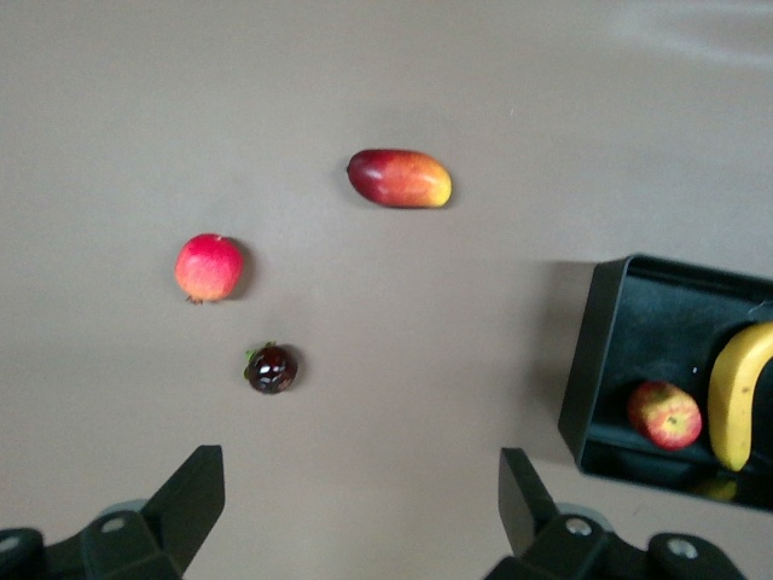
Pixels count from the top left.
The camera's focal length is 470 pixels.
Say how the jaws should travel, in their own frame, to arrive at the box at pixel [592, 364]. Go 0.234 meters to the right, 0.045 meters down and 0.351 meters forward.
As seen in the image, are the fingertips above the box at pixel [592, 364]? No.
